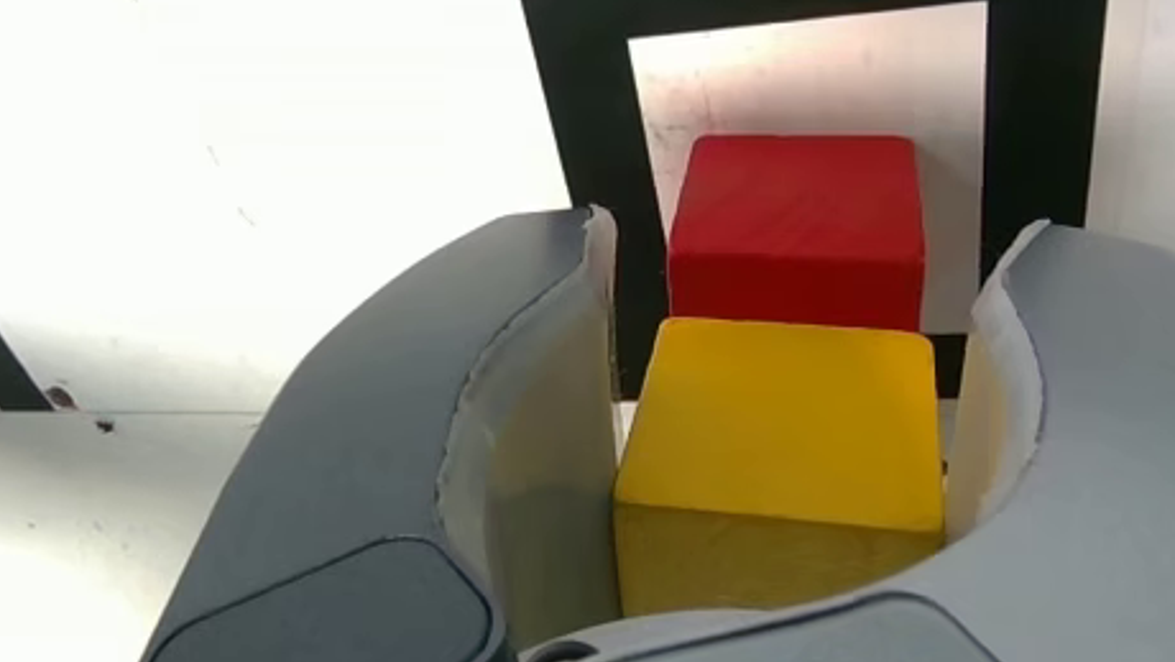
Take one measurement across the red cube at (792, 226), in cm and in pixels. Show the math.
Real size ~ 4.0 cm
Opposite edges: (674, 219), (924, 235)
Size in pixels = sqrt((924 - 674)**2 + (235 - 219)**2) = 251 px
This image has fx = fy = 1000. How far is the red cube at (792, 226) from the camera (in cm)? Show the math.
Depth = focal length * real size / size in pixels = 1000 * 4.0 / 251 = 15.9 cm
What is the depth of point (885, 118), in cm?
17.9
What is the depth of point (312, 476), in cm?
8.1
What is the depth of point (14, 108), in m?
0.219
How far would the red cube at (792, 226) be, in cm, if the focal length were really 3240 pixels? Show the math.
Depth = focal length * real size / size in pixels = 3240 * 4.0 / 251 = 51.6 cm
